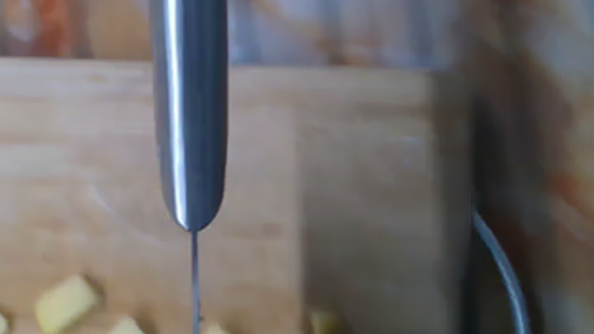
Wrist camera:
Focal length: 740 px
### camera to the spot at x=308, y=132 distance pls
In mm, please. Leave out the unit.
243

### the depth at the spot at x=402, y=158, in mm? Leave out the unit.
244

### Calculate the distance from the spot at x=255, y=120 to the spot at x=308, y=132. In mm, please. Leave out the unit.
18

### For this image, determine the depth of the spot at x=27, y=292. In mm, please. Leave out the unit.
235

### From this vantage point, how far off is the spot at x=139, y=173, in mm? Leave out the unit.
240

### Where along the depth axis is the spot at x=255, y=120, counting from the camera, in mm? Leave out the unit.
242

